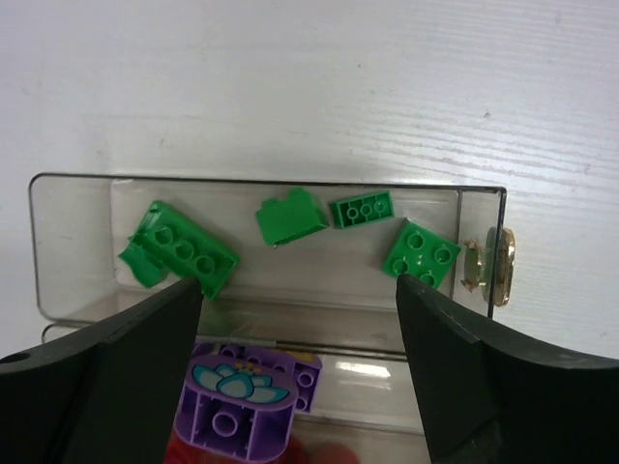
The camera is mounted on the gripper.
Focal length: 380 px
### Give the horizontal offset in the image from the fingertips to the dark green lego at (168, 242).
Close to 82 millimeters left.

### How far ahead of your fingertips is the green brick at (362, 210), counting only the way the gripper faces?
69 millimeters.

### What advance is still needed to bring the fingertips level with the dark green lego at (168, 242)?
Approximately 67 millimeters.

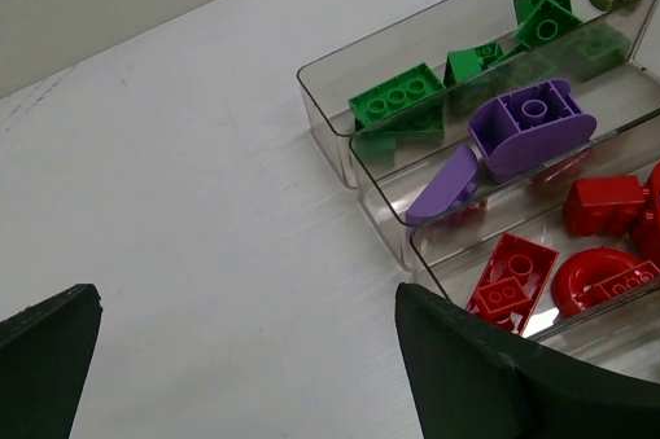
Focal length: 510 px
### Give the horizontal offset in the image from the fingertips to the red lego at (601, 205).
Close to 197 millimeters right.

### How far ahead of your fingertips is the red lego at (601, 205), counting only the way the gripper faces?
112 millimeters.

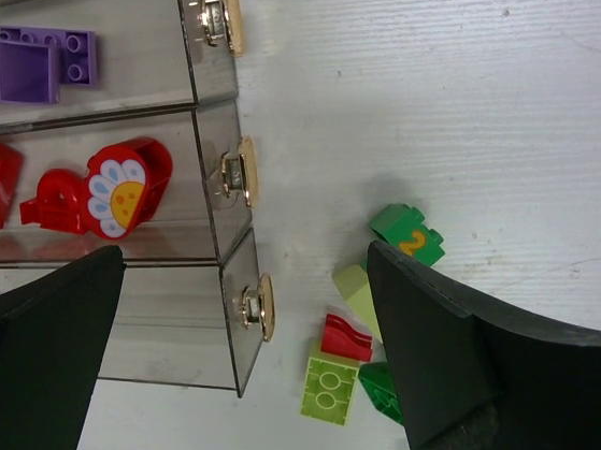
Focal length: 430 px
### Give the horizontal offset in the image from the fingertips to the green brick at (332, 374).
Close to 52 millimeters right.

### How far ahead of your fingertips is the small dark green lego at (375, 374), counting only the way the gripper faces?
6 millimeters.

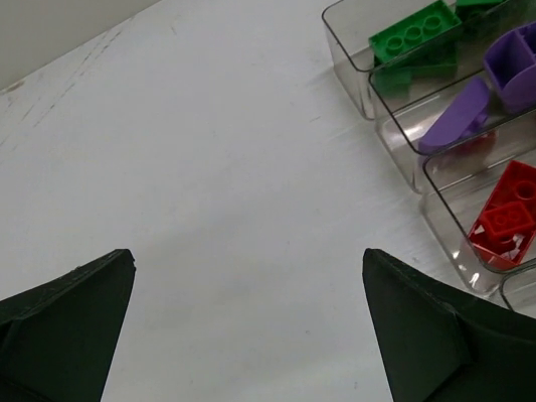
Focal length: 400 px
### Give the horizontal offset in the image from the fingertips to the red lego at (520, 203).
Close to 162 millimeters right.

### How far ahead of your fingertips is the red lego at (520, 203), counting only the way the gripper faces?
70 millimeters.

